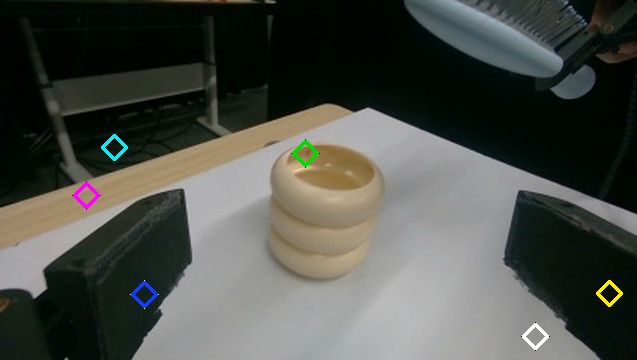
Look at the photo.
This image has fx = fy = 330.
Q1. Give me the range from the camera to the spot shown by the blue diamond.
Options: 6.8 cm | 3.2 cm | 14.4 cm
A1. 6.8 cm

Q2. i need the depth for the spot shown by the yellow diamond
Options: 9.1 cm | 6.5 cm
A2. 6.5 cm

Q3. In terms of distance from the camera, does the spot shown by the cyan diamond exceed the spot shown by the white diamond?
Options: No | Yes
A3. Yes

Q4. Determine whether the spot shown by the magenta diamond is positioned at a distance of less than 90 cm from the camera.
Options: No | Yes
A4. Yes

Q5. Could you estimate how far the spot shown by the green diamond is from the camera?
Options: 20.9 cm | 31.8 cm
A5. 31.8 cm

